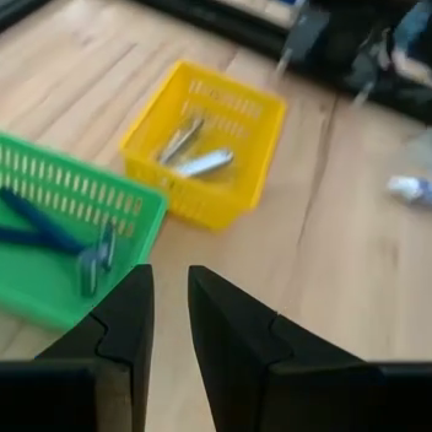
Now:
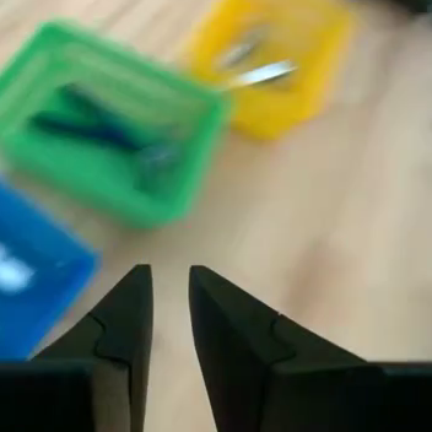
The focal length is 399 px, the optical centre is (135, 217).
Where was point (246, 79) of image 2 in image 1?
[186, 171]
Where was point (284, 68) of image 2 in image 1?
[222, 158]
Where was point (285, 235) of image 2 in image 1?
hidden
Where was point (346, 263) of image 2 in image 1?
hidden
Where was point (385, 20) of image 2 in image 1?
[318, 105]
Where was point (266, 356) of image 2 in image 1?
on the gripper
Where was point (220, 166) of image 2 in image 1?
[167, 261]
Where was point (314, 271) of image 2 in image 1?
hidden
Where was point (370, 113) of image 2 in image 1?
[315, 193]
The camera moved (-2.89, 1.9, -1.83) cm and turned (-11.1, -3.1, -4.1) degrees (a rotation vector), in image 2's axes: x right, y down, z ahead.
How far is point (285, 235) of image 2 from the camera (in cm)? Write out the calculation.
Same point in image 1: hidden, so can't triangulate
Depth ~ 31.8 cm
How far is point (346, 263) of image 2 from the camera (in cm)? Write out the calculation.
Same point in image 1: hidden, so can't triangulate
Depth ~ 31.7 cm
